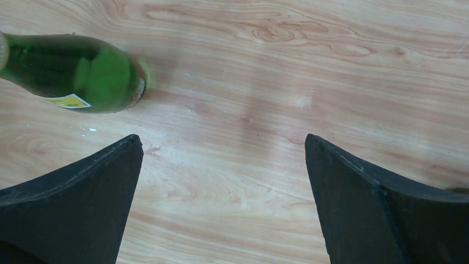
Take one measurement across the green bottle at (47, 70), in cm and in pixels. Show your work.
True size: about 4.4 cm
Edges: (44, 98), (53, 34)
Size in pixels = sqrt((53 - 44)^2 + (98 - 34)^2) = 65 px
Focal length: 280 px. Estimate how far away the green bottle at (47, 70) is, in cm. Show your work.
Depth = focal length * true size / size in pixels = 280 * 4.4 / 65 = 19.0 cm
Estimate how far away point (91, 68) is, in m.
0.208
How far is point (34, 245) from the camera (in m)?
0.067
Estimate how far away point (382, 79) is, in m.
0.299
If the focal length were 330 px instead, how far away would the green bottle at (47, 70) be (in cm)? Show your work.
Depth = focal length * true size / size in pixels = 330 * 4.4 / 65 = 22.3 cm
